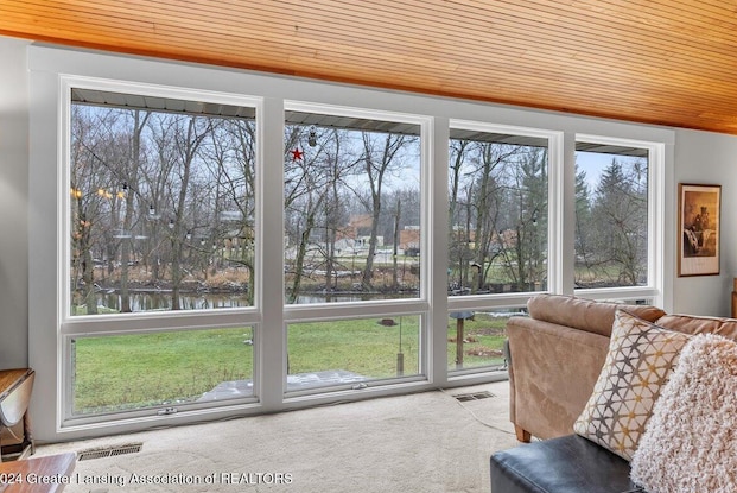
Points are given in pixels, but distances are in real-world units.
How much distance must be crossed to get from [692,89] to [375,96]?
3.20 meters

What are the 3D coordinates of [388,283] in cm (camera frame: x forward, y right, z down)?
(367, 18, 32)

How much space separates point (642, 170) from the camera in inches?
187

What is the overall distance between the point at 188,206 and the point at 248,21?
4.44 ft

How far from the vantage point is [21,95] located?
2674mm

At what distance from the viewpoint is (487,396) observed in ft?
11.4

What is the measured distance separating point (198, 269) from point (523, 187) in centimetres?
309

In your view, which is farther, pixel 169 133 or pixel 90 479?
pixel 169 133

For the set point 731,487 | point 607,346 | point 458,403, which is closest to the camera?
point 731,487

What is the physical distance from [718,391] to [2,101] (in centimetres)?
387

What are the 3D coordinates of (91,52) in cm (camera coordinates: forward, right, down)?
(277, -183, -128)

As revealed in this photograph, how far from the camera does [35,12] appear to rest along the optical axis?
2.55m

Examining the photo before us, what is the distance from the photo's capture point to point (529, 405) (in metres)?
2.52

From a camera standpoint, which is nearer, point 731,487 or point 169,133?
point 731,487

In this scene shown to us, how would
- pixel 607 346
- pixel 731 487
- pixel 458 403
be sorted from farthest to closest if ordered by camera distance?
pixel 458 403 → pixel 607 346 → pixel 731 487

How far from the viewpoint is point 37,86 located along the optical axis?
2.66 meters

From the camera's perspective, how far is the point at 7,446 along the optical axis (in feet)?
8.33

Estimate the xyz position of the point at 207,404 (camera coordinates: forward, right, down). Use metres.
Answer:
(3.11, -1.20, 1.18)

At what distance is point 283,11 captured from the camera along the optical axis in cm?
272

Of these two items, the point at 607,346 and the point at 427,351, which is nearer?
the point at 607,346

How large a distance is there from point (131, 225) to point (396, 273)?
83.1 inches

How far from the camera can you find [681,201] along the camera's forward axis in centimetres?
474

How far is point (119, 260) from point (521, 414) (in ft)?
9.51
